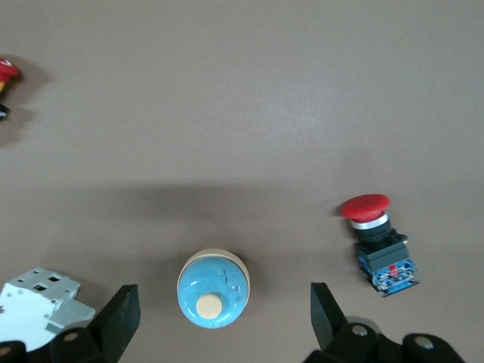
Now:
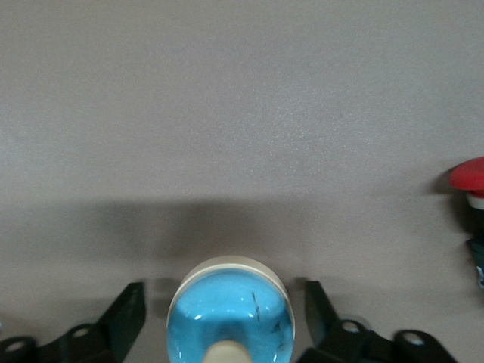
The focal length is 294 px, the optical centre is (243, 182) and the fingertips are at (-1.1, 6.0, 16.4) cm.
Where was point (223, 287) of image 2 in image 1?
[208, 266]
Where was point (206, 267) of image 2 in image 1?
[200, 255]
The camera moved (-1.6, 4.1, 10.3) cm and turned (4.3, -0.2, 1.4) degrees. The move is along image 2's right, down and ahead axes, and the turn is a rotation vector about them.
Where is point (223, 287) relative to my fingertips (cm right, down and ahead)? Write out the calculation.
Match in image 1: (208, 266)
Lens distortion: small, but the parallax is too slight for a reliable depth
Depth ~ 13.0 cm
Right of the camera = (x - centre x) * depth / focal length = (223 - 243) * 13.0 / 294 = -0.9 cm
Down from the camera = (y - centre y) * depth / focal length = (287 - 182) * 13.0 / 294 = 4.6 cm
Offset = (right, down, depth) - fingertips = (-0.9, 4.6, 13.0) - (-1.1, 6.0, 16.4) = (0.2, -1.4, -3.4) cm
If I closed now, would that point be between the fingertips? maybe
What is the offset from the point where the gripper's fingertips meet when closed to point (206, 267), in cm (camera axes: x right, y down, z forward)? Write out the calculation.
Match in image 1: (200, 255)
Lens distortion: small
Without the rotation = (200, 255) rotated by (-4.3, 0.2, -1.4) degrees = (202, 280)
Shift in y = 280 - 267 = 13 px
Pixels from centre = 280 - 182 = 98 px
Depth = (focal length * move down - pixels from centre * move ahead) / shift = (294 * 4.1 - 98 * 10.3) / 13 = (1205.4 - 1009.4) / 13 = 196 / 13 = 15.1 cm
Right of the camera = (x - centre x) * depth / focal length = (206 - 243) * 15.1 / 294 = -1.9 cm
Down from the camera = (y - centre y) * depth / focal length = (267 - 182) * 15.1 / 294 = 4.4 cm
Offset = (right, down, depth) - fingertips = (-1.9, 4.4, 15.1) - (-1.1, 6.0, 16.4) = (-0.8, -1.6, -1.3) cm
If I closed now, would that point be between the fingertips? maybe
